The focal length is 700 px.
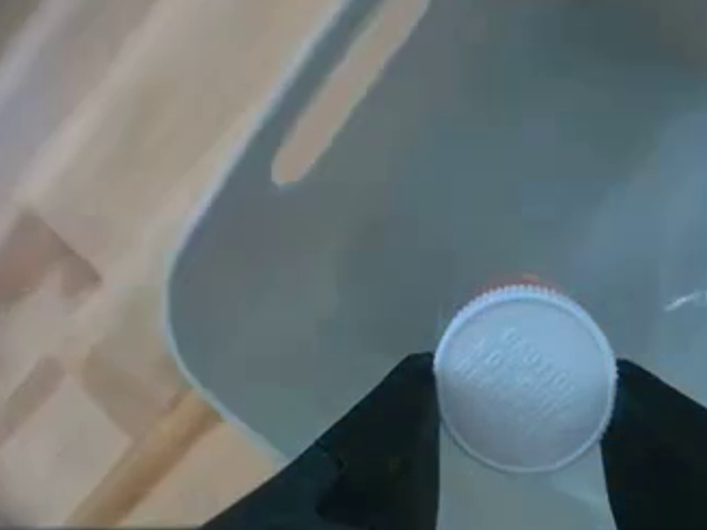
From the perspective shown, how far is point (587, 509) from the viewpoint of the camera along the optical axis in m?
0.198

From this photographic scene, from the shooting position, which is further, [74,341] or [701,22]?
[74,341]

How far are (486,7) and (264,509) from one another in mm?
154

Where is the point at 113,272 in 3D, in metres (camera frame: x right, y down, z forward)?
(-0.080, 0.003, 0.249)

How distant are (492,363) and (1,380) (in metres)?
0.224

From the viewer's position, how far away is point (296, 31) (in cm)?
22.3

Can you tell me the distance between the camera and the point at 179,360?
0.150 meters

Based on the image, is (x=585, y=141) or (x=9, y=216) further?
(x=9, y=216)

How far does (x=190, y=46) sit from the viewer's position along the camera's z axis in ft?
0.768

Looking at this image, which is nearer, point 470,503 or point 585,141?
point 470,503

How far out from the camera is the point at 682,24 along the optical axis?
0.187 m

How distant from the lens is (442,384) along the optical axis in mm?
98

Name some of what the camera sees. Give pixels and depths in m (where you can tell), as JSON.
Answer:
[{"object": "clear tub", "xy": [412, 154]}, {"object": "white cap", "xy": [522, 382], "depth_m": 0.094}]

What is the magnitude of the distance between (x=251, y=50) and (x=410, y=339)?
0.342ft

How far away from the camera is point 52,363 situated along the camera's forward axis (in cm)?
26.0

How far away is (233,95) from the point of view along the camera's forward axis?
0.231 m

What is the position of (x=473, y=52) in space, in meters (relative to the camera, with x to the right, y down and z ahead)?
(0.034, -0.059, 0.192)

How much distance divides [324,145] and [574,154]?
7.8 cm
